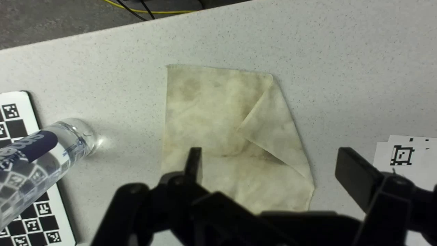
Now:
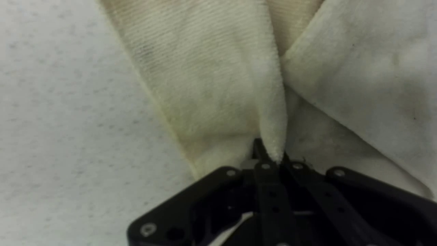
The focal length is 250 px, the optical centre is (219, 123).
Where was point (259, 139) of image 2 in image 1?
moved
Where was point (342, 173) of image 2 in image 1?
on the gripper
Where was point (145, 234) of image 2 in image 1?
on the gripper
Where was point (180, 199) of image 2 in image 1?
on the gripper
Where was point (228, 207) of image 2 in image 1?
on the gripper
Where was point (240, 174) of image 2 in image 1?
on the gripper
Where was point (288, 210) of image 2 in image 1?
on the gripper
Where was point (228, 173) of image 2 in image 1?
on the gripper
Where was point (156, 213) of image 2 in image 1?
on the gripper
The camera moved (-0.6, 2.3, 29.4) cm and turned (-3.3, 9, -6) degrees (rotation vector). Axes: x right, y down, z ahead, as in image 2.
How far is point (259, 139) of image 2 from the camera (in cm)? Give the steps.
Same point in image 1: it moved, so can't triangulate
Depth ≈ 16.2 cm
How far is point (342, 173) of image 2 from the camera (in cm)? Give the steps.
Same point in image 1: it moves with the camera, so can't triangulate
Depth ≈ 11.9 cm
